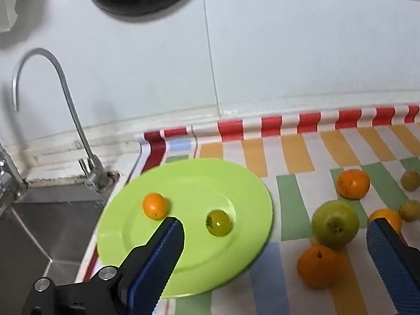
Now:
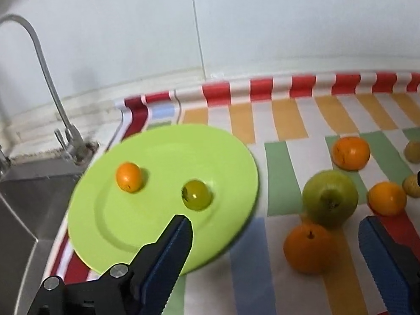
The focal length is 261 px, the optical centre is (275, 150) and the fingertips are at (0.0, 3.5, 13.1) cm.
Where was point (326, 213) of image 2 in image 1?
[332, 237]
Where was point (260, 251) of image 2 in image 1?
[276, 270]
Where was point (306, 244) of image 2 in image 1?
[316, 263]
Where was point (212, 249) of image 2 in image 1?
[234, 269]
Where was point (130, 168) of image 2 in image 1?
[156, 198]
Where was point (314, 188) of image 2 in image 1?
[321, 216]
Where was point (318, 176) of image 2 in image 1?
[324, 205]
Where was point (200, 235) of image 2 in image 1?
[223, 257]
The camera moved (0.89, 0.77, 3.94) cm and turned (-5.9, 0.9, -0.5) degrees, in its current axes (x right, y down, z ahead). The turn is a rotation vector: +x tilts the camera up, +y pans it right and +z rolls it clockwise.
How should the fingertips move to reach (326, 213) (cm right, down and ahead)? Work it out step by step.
Same point in image 1: (332, 237)
Lens distortion: small
Without the rotation = (332, 237) rotated by (5.9, -0.9, 0.5) degrees = (326, 208)
Shift in y = 208 - 213 = -5 px, too small to triangulate
Estimated depth ≈ 20.9 cm
Right of the camera ≈ 4.3 cm
Down from the camera ≈ 5.3 cm
Offset = (right, down, depth) - fingertips = (4.3, 5.3, 20.9) - (0.0, 3.5, 13.1) = (4.3, 1.8, 7.8) cm
Between the fingers? no
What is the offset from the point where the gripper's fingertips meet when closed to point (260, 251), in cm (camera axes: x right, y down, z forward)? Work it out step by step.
Same point in image 1: (276, 270)
Lens distortion: too large to triangulate
Estimated depth ≈ 21.0 cm
Right of the camera ≈ -1.2 cm
Down from the camera ≈ 8.6 cm
Offset = (right, down, depth) - fingertips = (-1.2, 8.6, 21.0) - (0.0, 3.5, 13.1) = (-1.2, 5.1, 7.9) cm
Between the fingers? no
